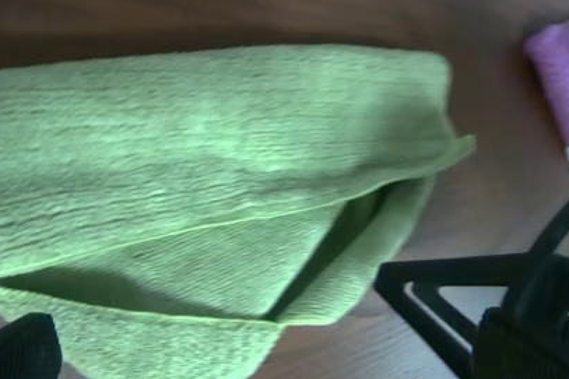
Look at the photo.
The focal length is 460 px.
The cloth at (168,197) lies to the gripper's left.
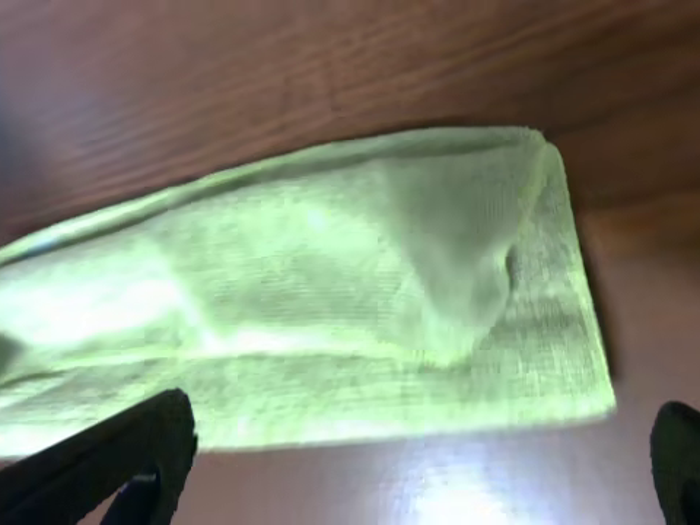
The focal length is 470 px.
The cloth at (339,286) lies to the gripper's left.
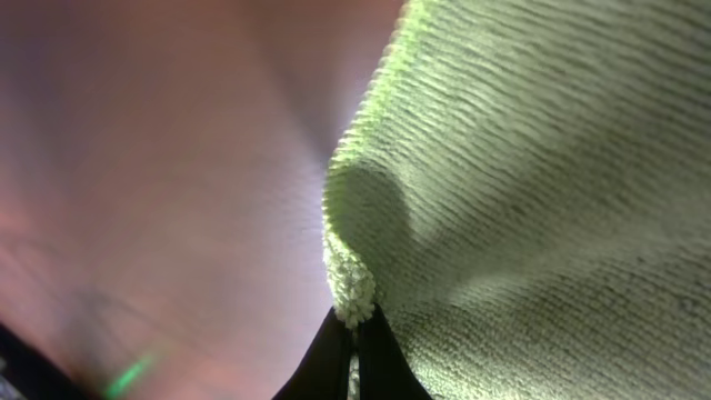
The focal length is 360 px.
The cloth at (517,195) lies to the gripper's right.
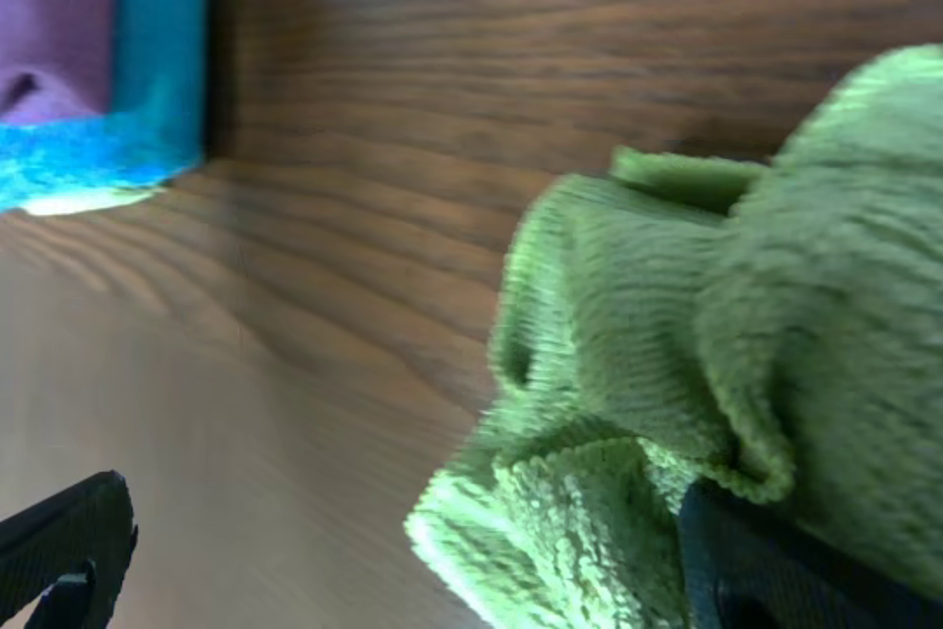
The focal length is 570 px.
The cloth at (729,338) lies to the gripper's right.
